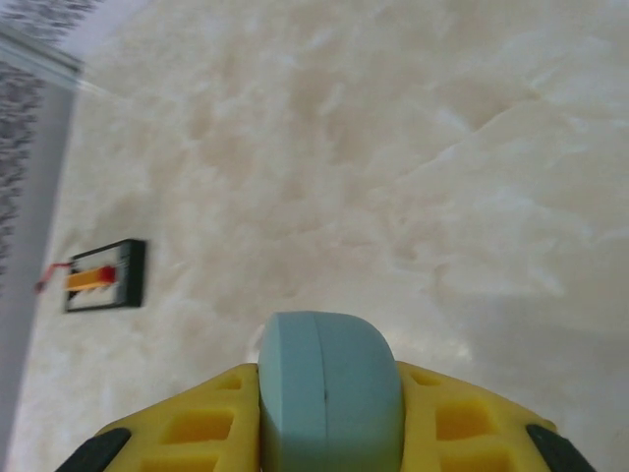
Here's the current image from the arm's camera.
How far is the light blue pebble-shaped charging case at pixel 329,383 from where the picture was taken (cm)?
7.0 cm
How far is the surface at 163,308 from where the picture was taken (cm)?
35.0 cm
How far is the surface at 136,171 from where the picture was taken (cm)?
43.1 cm
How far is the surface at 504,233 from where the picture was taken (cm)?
18.4 cm
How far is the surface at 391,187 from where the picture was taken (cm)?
22.6 cm
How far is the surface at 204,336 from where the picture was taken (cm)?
30.7 cm
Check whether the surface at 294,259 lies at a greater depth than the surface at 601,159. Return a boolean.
true
